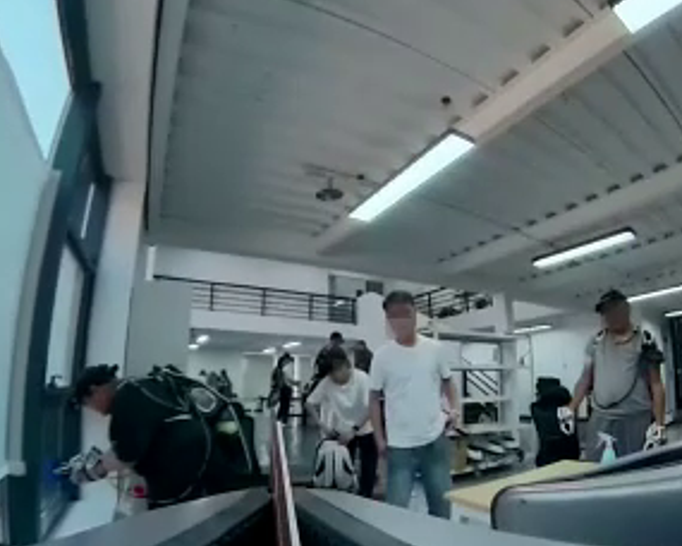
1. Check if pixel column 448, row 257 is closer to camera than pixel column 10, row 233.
No
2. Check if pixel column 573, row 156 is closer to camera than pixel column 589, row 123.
No
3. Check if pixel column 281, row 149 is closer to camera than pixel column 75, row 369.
No
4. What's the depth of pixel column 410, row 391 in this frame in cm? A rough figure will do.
Roughly 216 cm
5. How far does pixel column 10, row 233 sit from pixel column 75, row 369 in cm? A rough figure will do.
Roughly 119 cm
